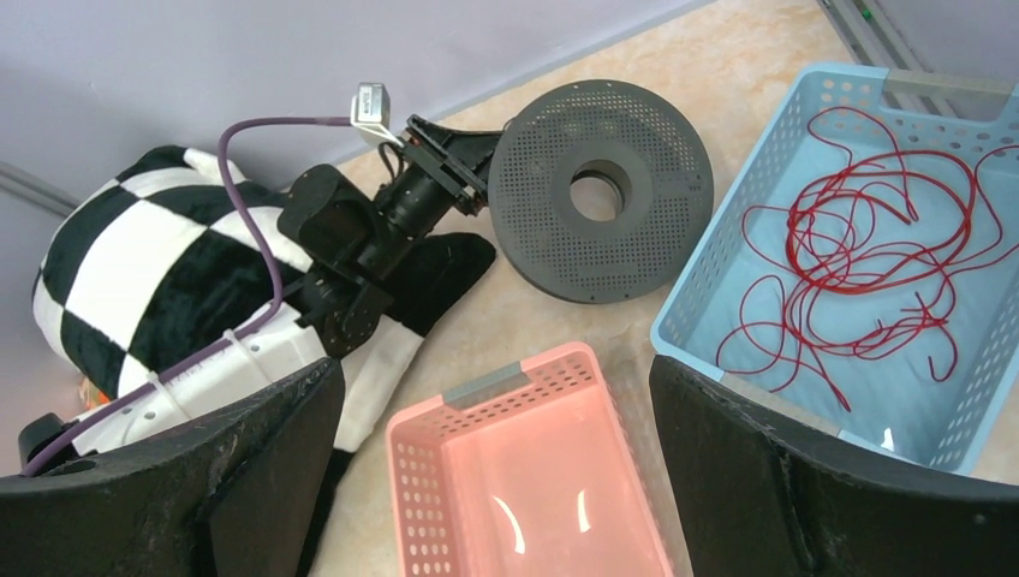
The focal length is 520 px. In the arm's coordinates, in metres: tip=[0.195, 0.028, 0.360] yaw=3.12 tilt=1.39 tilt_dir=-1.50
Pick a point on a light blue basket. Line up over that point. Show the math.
Light blue basket: at (924, 417)
Where the gripper would land: (678, 501)
Gap right in the image ≈ 0.187 m
Gap up in the image ≈ 0.049 m
Image right, in the arm's axes = (cos(yaw), sin(yaw)) = (cos(3.12), sin(3.12)) = (-1.000, 0.022)
Image up, in the arm's axes = (-sin(yaw), cos(yaw)) = (-0.022, -1.000)
Move = gap right * image right + gap up * image up = 0.187 * (-1.000, 0.022) + 0.049 * (-0.022, -1.000) = (-0.188, -0.045) m
Goal = tip + move = (0.195, 0.028) + (-0.188, -0.045) = (0.007, -0.017) m
Distance to move = sqrt((-0.188)^2 + (-0.045)^2) = 0.193 m
Lined up to begin with (within 0.02 m)? 0.193 >= 0.02, so no
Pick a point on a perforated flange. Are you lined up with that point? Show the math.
Perforated flange: at (600, 129)
Where the gripper would land: (678, 501)
Gap right in the image ≈ -0.005 m
Gap up in the image ≈ 0.298 m
Image right, in the arm's axes = (cos(yaw), sin(yaw)) = (cos(3.12), sin(3.12)) = (-1.000, 0.022)
Image up, in the arm's axes = (-sin(yaw), cos(yaw)) = (-0.022, -1.000)
Move = gap right * image right + gap up * image up = -0.005 * (-1.000, 0.022) + 0.298 * (-0.022, -1.000) = (-0.002, -0.298) m
Goal = tip + move = (0.195, 0.028) + (-0.002, -0.298) = (0.193, -0.270) m
Distance to move = sqrt((-0.002)^2 + (-0.298)^2) = 0.298 m
Lined up (within 0.02 m)? 0.298 >= 0.02, so no
